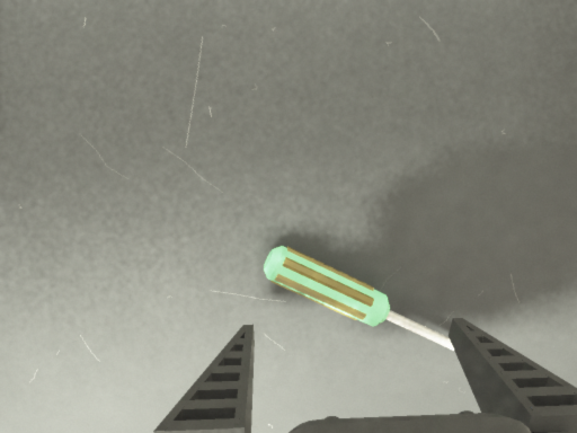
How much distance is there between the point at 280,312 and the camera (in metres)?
0.177

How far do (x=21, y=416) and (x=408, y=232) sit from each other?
209 mm

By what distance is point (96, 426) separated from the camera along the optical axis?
0.641ft

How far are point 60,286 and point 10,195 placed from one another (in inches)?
1.72

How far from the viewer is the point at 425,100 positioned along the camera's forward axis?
0.149m

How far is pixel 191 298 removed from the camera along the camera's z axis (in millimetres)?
174

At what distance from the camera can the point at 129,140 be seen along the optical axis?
15.1 cm

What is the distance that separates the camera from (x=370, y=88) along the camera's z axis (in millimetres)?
147

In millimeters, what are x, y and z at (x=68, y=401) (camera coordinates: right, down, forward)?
(-109, 92, 190)

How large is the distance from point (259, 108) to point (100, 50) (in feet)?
0.201

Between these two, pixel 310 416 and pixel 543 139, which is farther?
pixel 310 416

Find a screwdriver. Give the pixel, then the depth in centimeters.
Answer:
[338,291], 15.7 centimeters

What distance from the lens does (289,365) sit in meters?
0.186

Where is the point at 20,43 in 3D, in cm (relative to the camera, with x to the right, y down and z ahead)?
(-9.7, -6.3, 14.0)

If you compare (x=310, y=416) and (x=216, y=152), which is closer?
(x=216, y=152)

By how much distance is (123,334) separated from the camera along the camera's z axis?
0.179m
